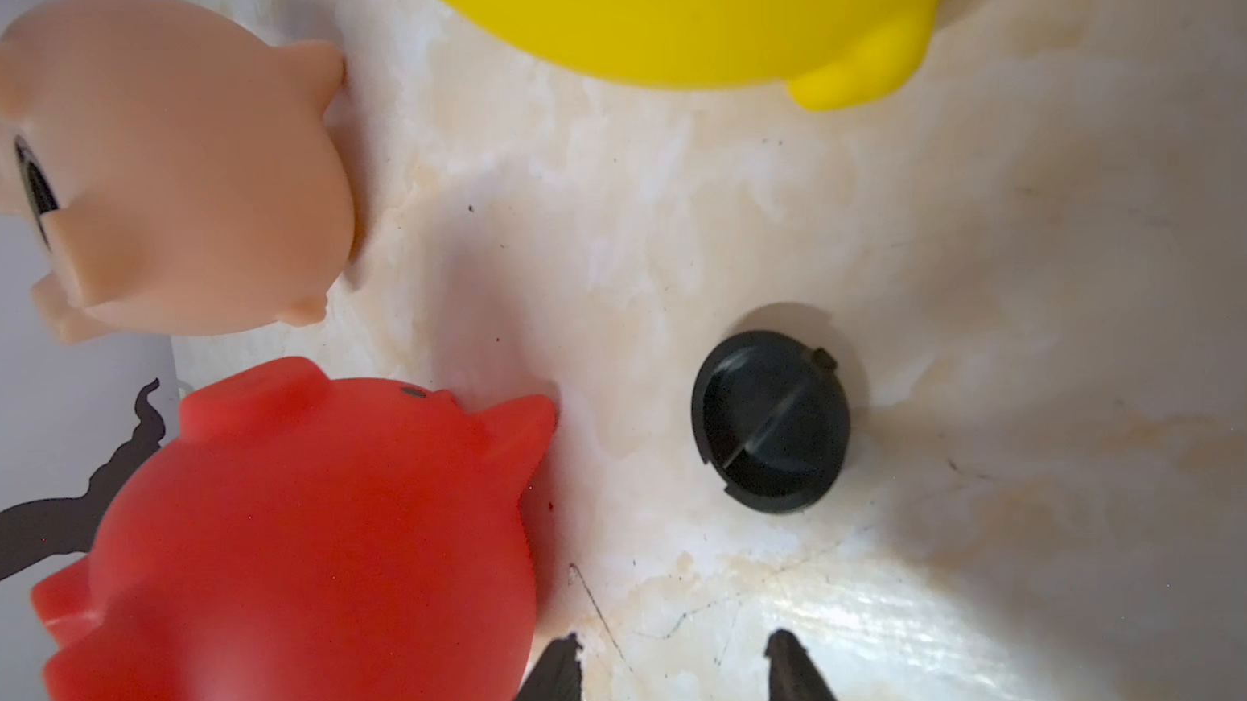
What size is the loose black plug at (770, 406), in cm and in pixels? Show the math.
True size ≈ 3.7 cm
Opposite edges: (770, 331), (770, 513)
Apparent size = 513 − 331 = 182 px
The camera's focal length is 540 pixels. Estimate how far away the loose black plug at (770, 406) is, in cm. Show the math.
Distance from the camera = focal length × true size ÷ apparent size = 540 × 3.7 ÷ 182 = 11.0 cm
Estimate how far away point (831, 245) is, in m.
0.112
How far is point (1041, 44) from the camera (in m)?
0.087
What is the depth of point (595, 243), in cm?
15.5
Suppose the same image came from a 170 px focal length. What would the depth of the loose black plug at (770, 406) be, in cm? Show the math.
Distance from the camera = focal length × true size ÷ apparent size = 170 × 3.7 ÷ 182 = 3.5 cm
